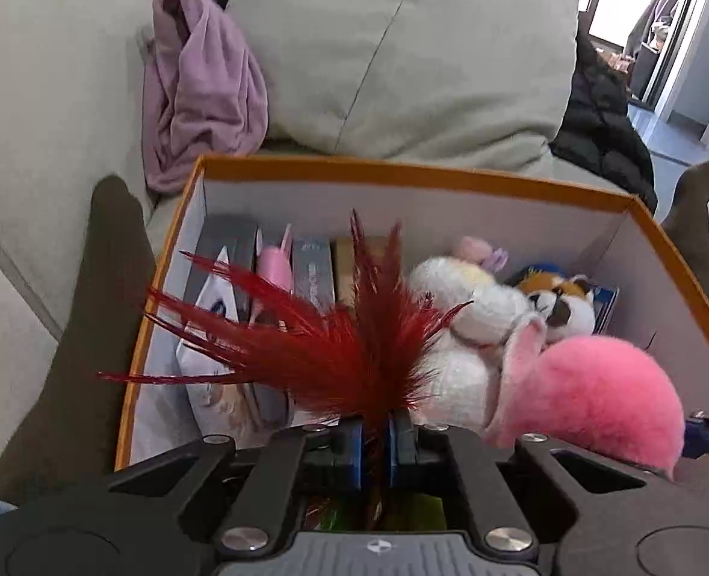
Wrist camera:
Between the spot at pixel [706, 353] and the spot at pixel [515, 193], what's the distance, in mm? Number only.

157

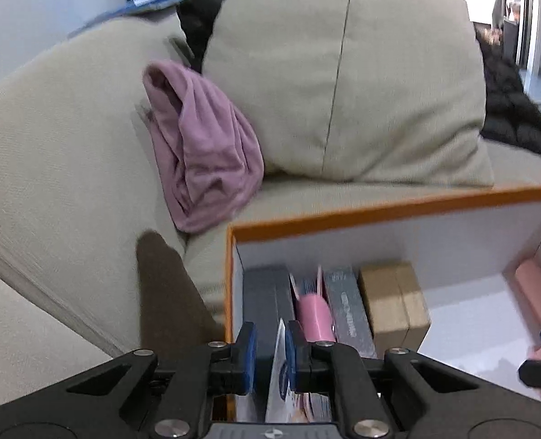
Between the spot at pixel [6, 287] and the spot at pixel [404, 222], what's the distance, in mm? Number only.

299

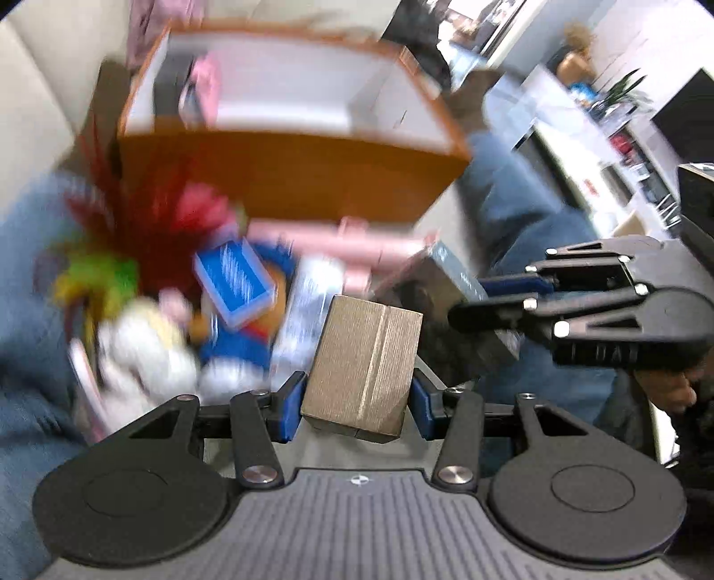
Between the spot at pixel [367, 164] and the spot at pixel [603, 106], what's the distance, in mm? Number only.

2579

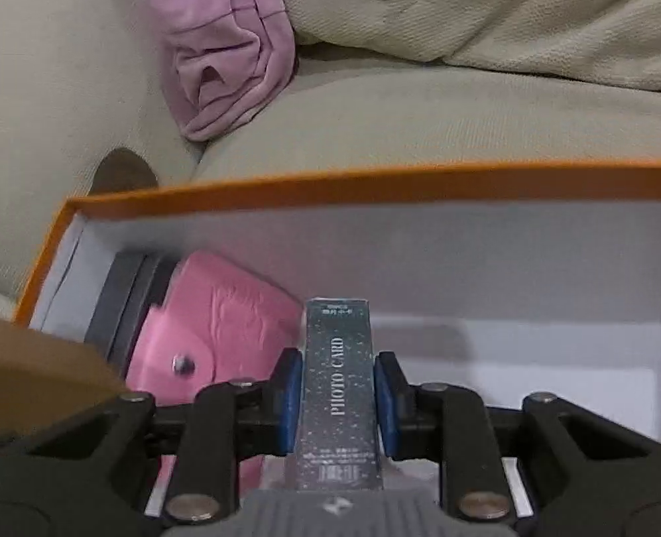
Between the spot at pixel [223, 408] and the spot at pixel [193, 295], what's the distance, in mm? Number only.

117

